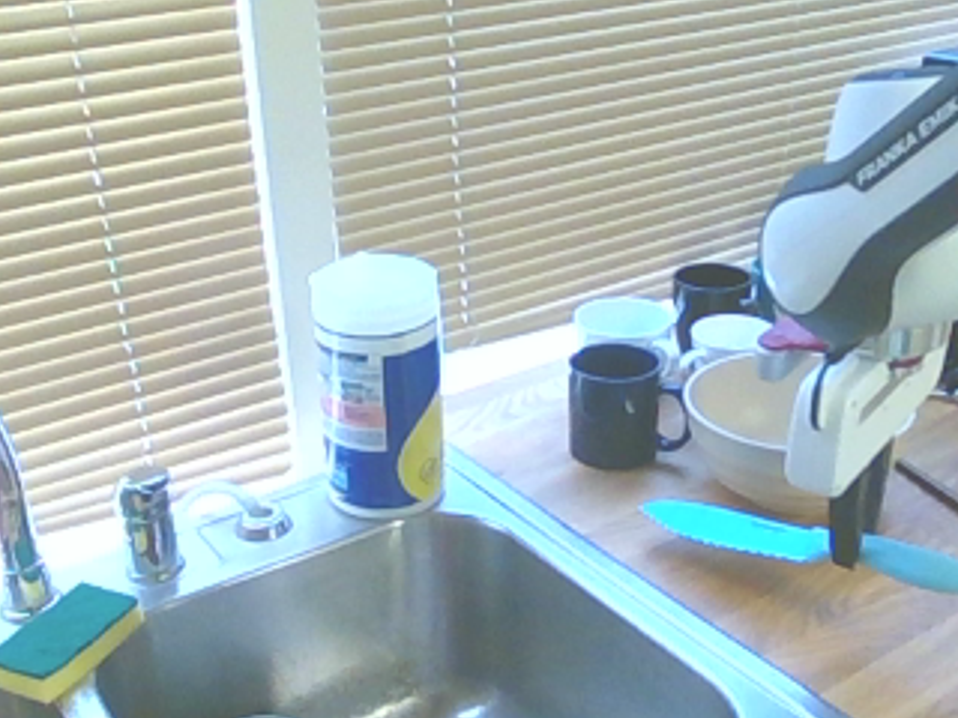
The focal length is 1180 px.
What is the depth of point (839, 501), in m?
0.82
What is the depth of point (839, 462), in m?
0.73
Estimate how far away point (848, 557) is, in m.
0.84
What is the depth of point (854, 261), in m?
0.60
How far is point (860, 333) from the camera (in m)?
0.63
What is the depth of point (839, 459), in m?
0.73
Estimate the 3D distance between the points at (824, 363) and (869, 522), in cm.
18.4
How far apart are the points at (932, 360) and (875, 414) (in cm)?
10.5
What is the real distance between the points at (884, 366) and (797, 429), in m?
0.08
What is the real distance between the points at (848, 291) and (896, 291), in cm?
2.6
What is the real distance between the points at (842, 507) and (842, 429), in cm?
11.6
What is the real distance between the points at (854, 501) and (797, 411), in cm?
11.8
